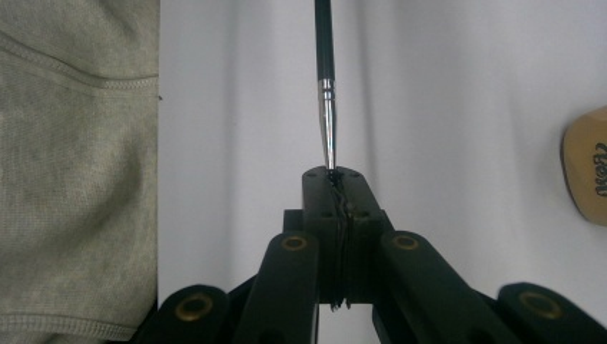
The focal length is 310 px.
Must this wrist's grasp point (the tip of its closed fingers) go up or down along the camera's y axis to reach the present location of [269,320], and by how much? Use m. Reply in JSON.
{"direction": "down", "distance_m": 0.017}

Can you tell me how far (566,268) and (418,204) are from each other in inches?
4.40

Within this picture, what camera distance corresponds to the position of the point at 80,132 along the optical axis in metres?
0.224

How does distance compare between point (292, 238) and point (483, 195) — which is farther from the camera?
point (483, 195)

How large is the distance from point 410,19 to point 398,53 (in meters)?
0.028

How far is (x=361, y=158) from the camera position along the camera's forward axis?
219 millimetres

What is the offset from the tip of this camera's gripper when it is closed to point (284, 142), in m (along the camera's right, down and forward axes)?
(-0.022, -0.027, 0.107)

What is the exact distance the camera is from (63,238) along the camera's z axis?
0.659ft

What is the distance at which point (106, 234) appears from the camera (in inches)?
9.19

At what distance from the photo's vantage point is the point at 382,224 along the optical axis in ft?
0.257

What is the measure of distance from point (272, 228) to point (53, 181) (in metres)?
0.144

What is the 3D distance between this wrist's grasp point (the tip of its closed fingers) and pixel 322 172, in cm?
0.8

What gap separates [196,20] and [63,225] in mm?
166

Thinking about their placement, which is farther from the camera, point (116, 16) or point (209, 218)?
point (116, 16)

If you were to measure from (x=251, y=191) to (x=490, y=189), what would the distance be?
0.168 m

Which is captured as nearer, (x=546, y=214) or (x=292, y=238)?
(x=292, y=238)

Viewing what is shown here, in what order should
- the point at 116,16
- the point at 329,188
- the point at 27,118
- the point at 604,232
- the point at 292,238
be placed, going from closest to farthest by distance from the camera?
the point at 292,238 < the point at 329,188 < the point at 27,118 < the point at 604,232 < the point at 116,16

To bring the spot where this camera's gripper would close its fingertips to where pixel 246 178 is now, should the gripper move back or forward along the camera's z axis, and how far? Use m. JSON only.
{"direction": "forward", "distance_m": 0.105}

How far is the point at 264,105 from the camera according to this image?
0.222 metres

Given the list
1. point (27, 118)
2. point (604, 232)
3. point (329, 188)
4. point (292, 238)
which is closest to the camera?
point (292, 238)

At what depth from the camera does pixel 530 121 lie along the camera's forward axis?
223mm

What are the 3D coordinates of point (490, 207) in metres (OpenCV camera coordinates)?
(0.132, 0.025, 0.218)

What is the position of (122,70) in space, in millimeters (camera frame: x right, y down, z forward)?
(-149, -83, 255)

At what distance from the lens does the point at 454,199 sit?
21.8 centimetres

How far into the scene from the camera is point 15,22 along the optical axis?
0.196 metres

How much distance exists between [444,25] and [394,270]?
22.5 cm

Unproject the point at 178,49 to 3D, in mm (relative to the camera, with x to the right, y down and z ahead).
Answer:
(-90, -88, 224)
